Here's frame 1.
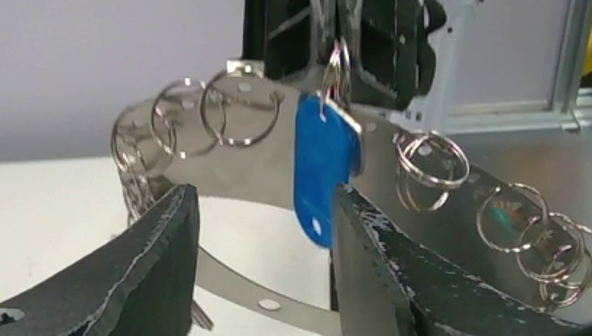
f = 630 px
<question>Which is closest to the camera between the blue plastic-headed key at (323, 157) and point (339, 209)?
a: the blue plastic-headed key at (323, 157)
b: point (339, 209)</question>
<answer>b</answer>
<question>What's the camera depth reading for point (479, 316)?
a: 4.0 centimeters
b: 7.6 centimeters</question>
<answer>b</answer>
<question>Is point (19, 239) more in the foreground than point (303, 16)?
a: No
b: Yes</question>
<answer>a</answer>
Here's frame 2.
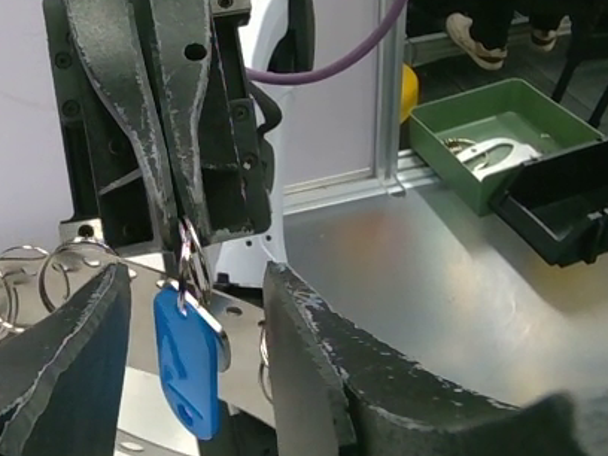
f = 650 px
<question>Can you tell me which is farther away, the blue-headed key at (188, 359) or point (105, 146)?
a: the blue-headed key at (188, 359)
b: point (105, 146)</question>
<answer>b</answer>
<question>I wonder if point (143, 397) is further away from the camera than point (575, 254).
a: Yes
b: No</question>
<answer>b</answer>
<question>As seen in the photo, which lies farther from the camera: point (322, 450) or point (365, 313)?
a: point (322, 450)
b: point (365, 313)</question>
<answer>b</answer>
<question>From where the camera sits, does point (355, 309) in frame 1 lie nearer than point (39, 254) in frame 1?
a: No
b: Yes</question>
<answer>b</answer>
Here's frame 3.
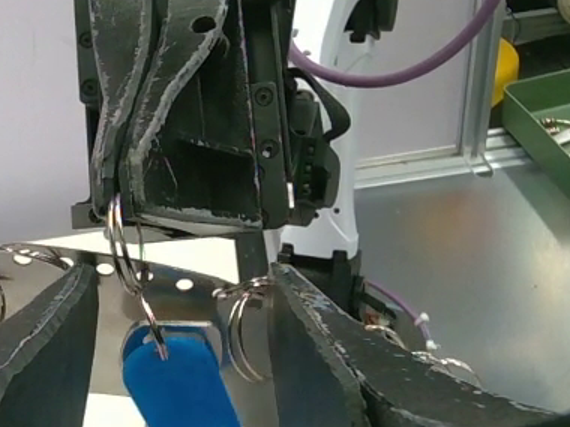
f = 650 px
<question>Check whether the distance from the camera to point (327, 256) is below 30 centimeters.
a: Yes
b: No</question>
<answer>b</answer>
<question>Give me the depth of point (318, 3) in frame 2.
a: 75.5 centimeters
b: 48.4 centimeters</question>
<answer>a</answer>
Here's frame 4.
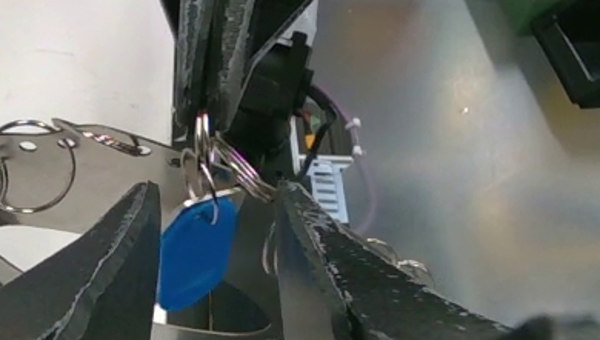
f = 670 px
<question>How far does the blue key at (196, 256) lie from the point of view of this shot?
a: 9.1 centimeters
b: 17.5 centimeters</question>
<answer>b</answer>
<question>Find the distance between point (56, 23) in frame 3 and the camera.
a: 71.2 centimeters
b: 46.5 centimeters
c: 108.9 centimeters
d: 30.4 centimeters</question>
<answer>a</answer>
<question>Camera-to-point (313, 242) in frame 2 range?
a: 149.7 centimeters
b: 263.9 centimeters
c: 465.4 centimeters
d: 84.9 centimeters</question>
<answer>d</answer>
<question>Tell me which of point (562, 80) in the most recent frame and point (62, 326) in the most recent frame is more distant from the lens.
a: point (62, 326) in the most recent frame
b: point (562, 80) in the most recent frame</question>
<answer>b</answer>
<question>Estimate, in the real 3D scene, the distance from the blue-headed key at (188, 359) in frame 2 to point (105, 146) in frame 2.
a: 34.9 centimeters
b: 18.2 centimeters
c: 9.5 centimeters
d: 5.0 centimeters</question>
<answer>c</answer>
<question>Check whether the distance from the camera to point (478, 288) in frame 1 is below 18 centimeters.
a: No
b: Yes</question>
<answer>b</answer>
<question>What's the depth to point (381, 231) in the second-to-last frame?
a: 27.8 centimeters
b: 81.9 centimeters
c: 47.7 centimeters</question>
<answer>b</answer>
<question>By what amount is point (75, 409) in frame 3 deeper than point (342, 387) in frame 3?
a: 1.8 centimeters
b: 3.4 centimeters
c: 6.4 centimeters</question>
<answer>b</answer>
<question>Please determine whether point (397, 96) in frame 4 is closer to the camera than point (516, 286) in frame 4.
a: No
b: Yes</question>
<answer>a</answer>
